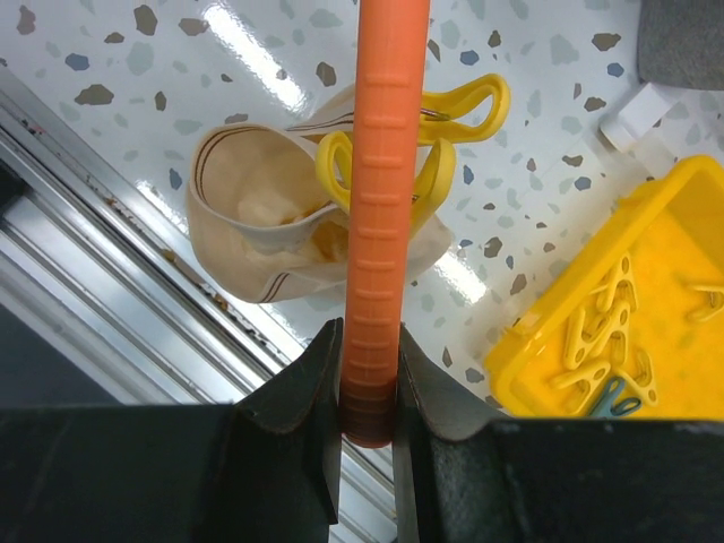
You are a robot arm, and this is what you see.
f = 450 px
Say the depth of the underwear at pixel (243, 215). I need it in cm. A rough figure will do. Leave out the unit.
19

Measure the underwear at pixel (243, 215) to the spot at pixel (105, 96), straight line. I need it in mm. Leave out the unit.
219

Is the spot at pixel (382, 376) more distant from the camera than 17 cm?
No

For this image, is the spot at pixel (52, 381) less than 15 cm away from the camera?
No

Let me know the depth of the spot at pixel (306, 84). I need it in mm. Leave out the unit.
343

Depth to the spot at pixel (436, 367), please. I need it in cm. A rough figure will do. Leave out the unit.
10

